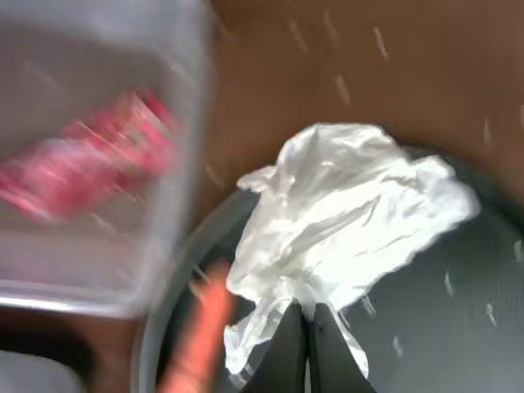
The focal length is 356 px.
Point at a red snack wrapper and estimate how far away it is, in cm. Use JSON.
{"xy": [82, 164], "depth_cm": 26.5}
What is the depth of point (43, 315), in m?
0.27
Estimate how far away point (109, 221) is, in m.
0.28
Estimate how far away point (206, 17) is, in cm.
28.3
